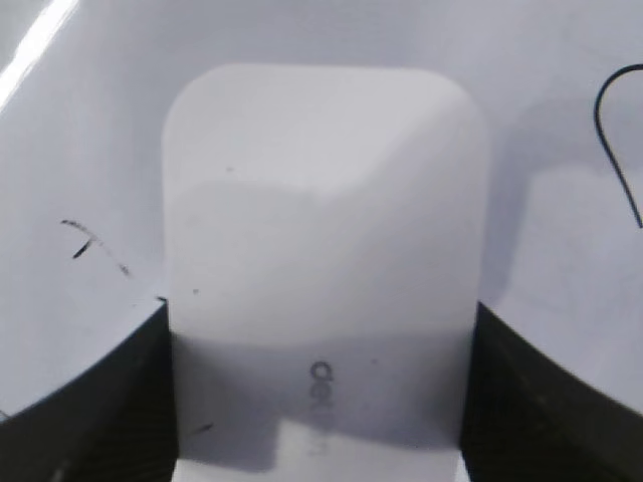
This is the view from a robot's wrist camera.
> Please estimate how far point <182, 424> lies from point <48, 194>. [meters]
Around 0.14 meters.
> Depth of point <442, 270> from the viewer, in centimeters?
Around 10 centimeters.
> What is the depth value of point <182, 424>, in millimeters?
Around 100 millimeters.
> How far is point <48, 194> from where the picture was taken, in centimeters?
Around 20 centimeters.
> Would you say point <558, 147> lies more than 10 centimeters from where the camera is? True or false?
True.
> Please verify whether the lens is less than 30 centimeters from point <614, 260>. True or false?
True.
